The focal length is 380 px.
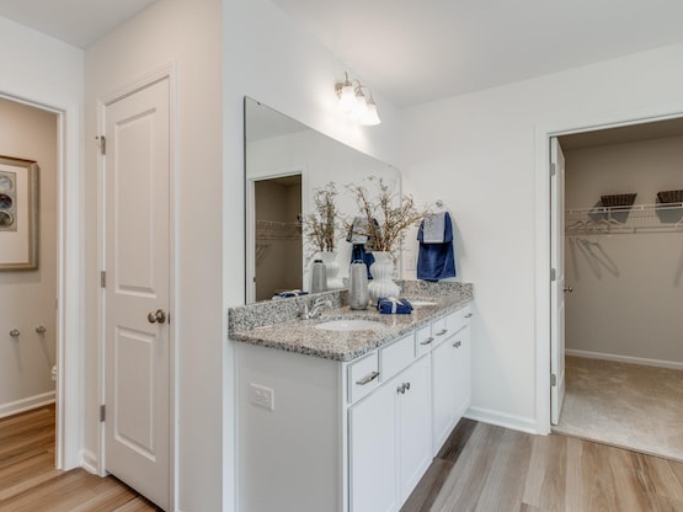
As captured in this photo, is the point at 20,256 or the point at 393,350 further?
the point at 20,256

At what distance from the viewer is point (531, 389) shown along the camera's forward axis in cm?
272

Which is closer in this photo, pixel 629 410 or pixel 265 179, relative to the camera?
pixel 265 179

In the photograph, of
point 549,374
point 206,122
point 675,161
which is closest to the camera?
point 206,122

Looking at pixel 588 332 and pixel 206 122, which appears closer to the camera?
pixel 206 122

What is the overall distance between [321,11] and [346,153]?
2.61 feet

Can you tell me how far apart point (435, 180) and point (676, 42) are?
5.09 feet

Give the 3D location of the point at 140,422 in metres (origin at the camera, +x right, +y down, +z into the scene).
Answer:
(-1.01, 0.83, 1.86)

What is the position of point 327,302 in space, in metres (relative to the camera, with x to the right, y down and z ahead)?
(-0.08, 0.27, 2.22)

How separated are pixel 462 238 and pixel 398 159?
0.84 metres

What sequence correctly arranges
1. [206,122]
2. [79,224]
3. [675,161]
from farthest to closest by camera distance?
1. [675,161]
2. [79,224]
3. [206,122]

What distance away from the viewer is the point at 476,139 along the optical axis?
290 centimetres

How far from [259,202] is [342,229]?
76 cm

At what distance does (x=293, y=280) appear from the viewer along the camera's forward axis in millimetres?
2038

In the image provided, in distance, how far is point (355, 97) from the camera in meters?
2.38

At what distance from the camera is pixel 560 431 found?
8.85ft

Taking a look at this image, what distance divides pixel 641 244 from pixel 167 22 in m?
4.80

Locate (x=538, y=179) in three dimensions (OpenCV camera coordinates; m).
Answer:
(1.34, -0.53, 2.68)

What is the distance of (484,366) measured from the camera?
9.47 ft

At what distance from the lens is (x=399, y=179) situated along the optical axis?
3176mm

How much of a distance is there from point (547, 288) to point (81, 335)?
294 cm

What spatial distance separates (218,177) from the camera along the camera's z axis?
158 cm

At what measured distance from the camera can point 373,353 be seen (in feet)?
5.00
